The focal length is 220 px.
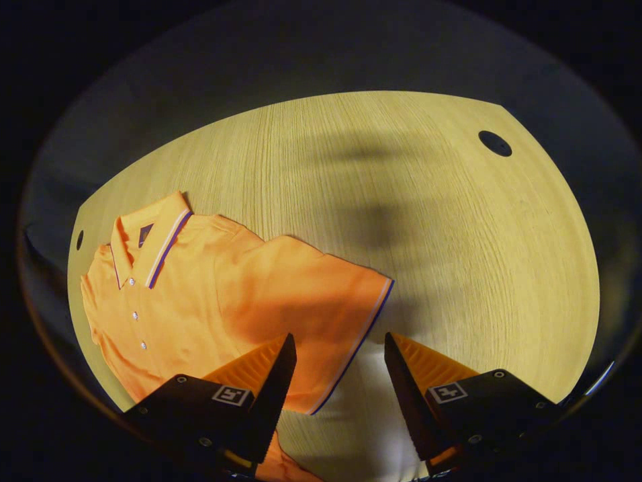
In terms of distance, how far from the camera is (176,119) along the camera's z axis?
0.233 metres

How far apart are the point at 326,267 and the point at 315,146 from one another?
0.149 metres

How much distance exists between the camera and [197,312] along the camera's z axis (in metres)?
0.159

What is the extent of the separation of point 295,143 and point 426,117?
0.178 meters

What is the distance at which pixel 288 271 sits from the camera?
0.552 feet

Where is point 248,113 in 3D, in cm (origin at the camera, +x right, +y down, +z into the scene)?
(-11.3, -21.7, 26.0)

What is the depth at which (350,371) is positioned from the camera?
0.442 ft

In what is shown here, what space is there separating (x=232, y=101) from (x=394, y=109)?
23.2cm

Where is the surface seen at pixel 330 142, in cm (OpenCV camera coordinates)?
(0.9, -12.3, 21.4)

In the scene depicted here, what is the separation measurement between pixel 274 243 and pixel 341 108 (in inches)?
8.65

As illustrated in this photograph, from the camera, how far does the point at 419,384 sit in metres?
0.072

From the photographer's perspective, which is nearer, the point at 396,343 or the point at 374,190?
the point at 396,343

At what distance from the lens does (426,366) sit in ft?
0.285

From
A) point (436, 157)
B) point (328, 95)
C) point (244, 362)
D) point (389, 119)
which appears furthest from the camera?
point (328, 95)

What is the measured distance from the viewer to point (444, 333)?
0.132m

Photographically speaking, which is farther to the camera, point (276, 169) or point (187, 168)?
point (187, 168)

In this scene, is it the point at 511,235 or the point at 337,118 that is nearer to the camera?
the point at 511,235

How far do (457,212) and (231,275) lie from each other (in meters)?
0.207

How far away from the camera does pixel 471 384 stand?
0.055 metres

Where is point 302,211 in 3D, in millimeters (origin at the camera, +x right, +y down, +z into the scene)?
(-16, -29, 187)

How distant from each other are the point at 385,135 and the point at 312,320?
0.224 metres

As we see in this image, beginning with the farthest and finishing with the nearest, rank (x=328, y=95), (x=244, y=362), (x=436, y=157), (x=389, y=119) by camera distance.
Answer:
1. (x=328, y=95)
2. (x=389, y=119)
3. (x=436, y=157)
4. (x=244, y=362)

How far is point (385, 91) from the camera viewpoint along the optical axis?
24.5cm
